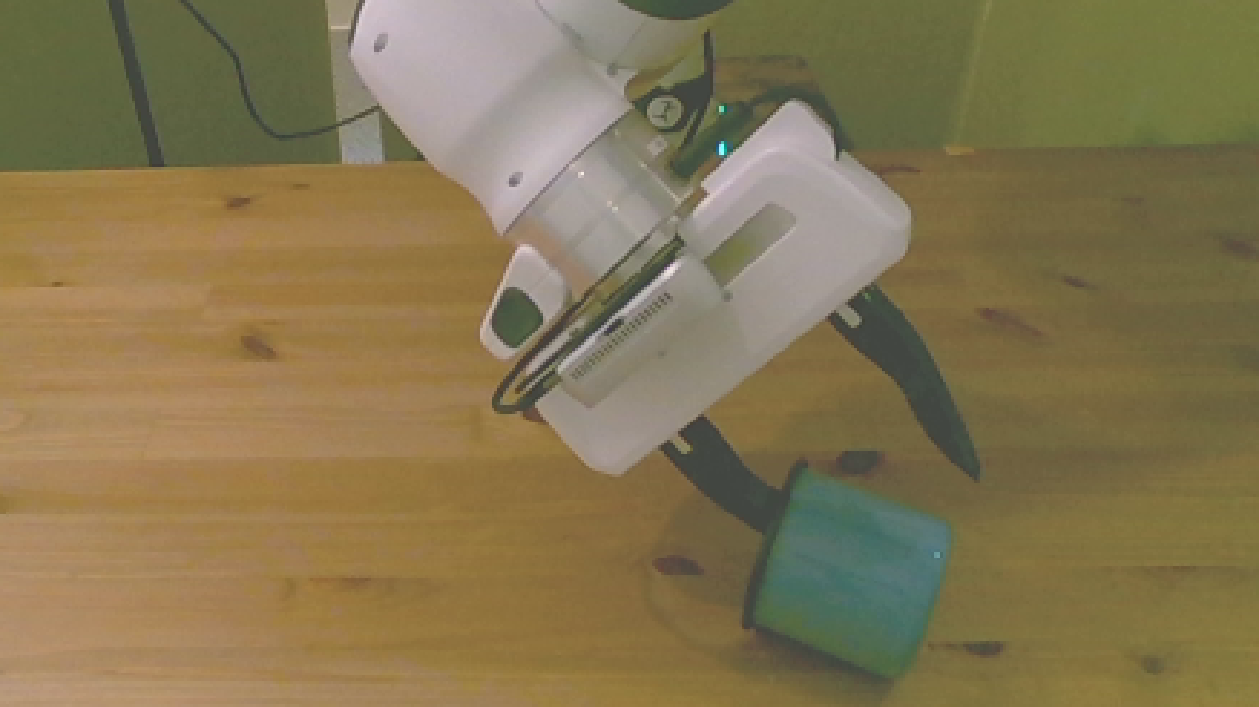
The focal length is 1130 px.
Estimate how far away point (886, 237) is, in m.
0.457
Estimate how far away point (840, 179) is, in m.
0.460
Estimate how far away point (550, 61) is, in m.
0.499
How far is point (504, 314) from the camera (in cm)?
53.6
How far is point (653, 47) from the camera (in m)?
0.518
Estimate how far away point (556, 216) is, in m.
0.492
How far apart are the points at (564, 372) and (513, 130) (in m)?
0.130
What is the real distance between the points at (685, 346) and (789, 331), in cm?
4.8
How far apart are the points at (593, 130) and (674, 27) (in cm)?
6.0
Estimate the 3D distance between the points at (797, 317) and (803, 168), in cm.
6.8
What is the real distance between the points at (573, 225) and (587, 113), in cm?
5.0
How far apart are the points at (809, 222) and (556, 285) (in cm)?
11.4
